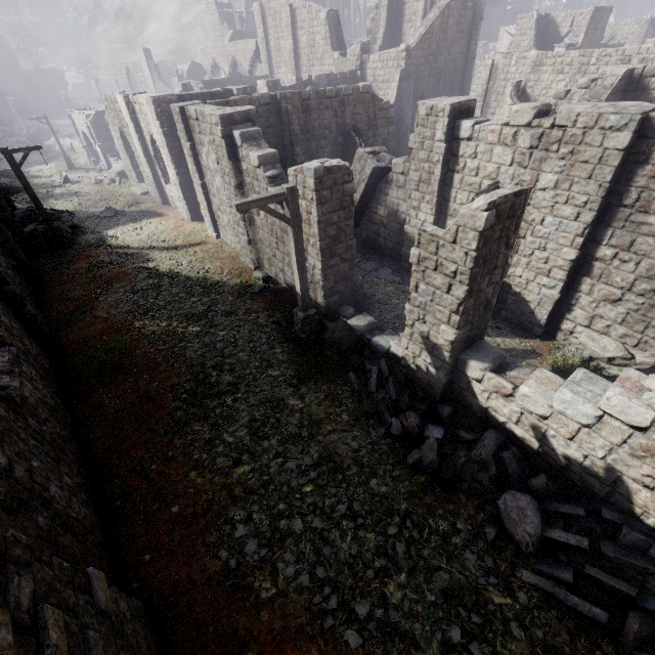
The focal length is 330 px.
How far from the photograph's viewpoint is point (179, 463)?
734 cm

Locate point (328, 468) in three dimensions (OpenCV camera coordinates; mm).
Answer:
(11, 3075, 7156)

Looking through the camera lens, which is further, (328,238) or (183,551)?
(328,238)

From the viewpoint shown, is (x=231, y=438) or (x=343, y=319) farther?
(x=343, y=319)

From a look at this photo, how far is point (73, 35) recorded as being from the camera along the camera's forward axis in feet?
231

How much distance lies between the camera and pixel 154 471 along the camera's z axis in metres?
7.23

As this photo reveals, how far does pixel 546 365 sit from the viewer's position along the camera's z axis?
30.8 feet

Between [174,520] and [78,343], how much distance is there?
760 cm

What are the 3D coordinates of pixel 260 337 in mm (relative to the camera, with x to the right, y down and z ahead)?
(-2229, 323, 10891)

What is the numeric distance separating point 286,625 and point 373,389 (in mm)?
5001

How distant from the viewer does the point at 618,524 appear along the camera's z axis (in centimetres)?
553

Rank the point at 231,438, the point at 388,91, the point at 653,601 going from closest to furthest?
the point at 653,601
the point at 231,438
the point at 388,91

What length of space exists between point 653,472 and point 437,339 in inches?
149

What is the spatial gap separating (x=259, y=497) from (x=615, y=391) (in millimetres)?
6476

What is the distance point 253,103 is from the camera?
15.8 metres

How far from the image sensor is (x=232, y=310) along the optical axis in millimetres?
12195

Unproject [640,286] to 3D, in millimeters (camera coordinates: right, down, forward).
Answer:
(7734, -1025, 8102)

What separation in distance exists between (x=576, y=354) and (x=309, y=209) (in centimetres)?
866

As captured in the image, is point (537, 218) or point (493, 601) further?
point (537, 218)

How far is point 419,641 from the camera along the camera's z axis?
4.92 meters

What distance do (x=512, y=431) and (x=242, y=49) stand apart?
164 feet

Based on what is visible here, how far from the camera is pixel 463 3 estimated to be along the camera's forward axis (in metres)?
27.4

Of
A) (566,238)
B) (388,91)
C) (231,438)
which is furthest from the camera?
(388,91)
